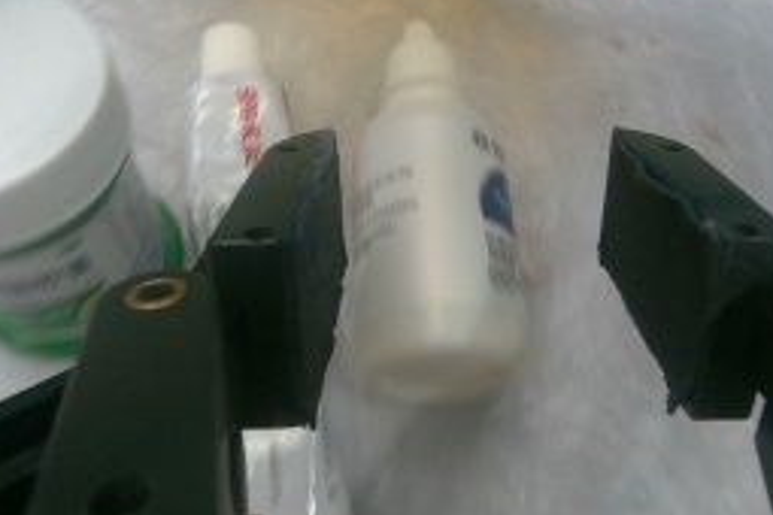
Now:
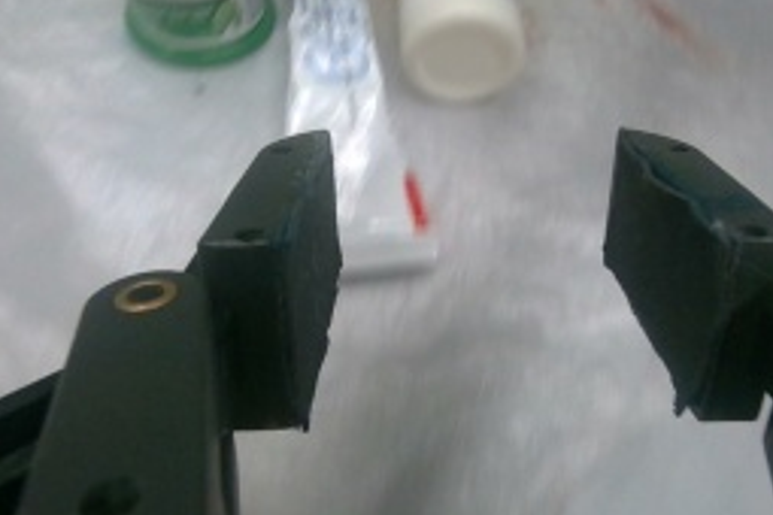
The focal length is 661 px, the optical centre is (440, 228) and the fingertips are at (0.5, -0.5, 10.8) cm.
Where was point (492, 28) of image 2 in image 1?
[489, 350]
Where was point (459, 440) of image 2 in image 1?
out of view
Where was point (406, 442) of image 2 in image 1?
out of view
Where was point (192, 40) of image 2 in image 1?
[53, 331]
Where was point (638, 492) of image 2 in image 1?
out of view
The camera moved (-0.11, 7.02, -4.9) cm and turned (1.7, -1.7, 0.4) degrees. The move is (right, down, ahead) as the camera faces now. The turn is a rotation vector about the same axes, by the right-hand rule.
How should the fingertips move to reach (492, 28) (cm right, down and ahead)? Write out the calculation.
Match in image 1: (489, 350)
Lens distortion: small
With the camera's turn undone = (489, 350) rotated by (-1.7, 1.7, -0.4) degrees = (510, 370)
Disparity in y = 370 - 28 = 342 px
Pixels from centre = 370 - 228 = 142 px
Depth = (focal length × move down - pixels from centre × move ahead) / disparity = (661 × 7.02 - 142 × (-4.9)) / 342 = (4640.22 - (-695.8)) / 342 = 5336.02 / 342 = 15.6 cm
Right of the camera = (x - centre x) × depth / focal length = (492 - 440) × 15.6 / 661 = 1.2 cm
Down from the camera = (y - centre y) × depth / focal length = (28 - 228) × 15.6 / 661 = -4.7 cm
From the fingertips = (right, down, depth) - fingertips = (1.2, -4.7, 15.6) - (0.5, -0.5, 10.8) = (0.7, -4.2, 4.8) cm
Between the fingers? no
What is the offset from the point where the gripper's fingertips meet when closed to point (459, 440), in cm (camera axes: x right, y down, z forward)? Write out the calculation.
Match in image 1: out of view, so can't triangulate
Depth ≈ 13.0 cm
Right of the camera = (x - centre x) × depth / focal length = (459 - 440) × 13.0 / 661 = 0.4 cm
Down from the camera = (y - centre y) × depth / focal length = (440 - 228) × 13.0 / 661 = 4.2 cm
From the fingertips = (right, down, depth) - fingertips = (0.4, 4.2, 13.0) - (0.5, -0.5, 10.8) = (-0.1, 4.7, 2.2) cm
Between the fingers? no
